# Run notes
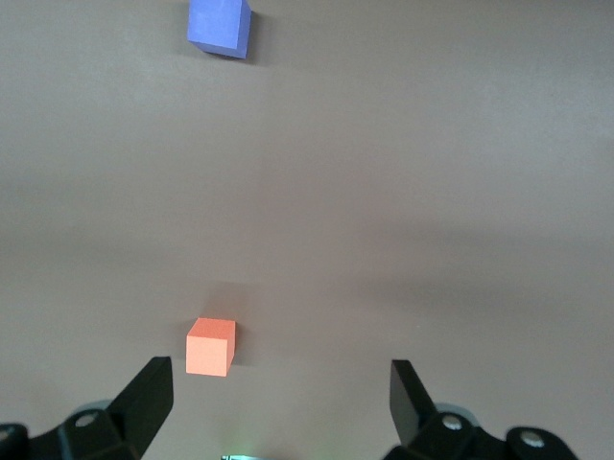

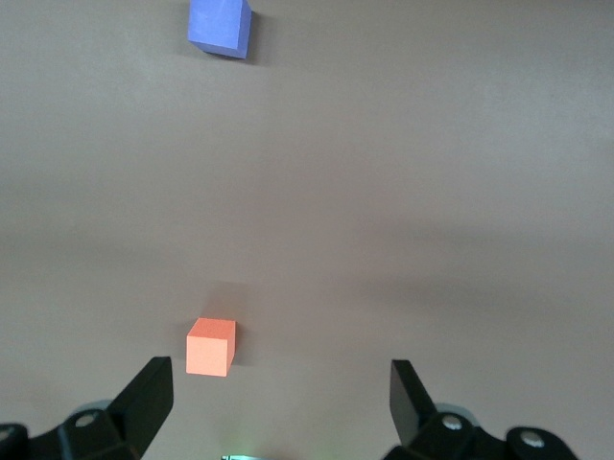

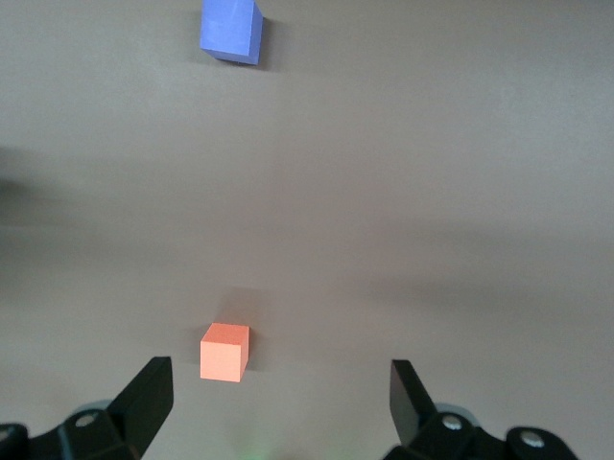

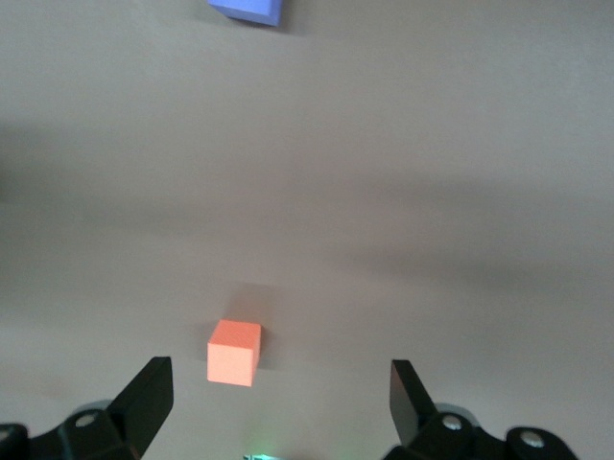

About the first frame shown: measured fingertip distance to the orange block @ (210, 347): 42cm.
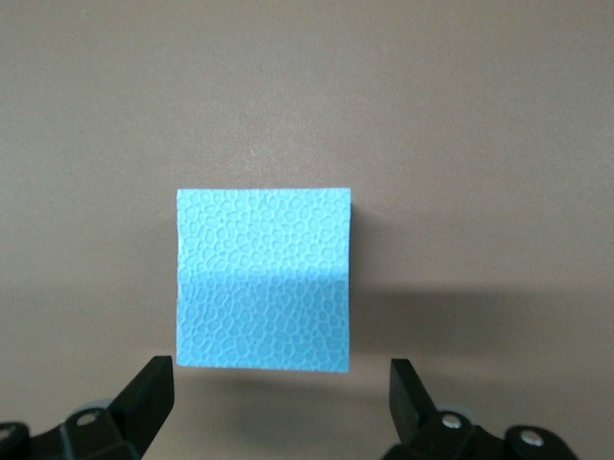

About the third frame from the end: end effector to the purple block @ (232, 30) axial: 30cm.
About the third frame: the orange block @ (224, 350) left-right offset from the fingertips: Left 11cm.
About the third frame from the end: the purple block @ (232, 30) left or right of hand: Left.
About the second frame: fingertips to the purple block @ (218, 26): Left 9cm, then up 27cm, then forward 30cm.
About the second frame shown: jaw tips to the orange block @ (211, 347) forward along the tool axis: 37cm.
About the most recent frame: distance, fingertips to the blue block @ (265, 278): 6cm.
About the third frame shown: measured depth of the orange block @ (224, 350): 55cm.
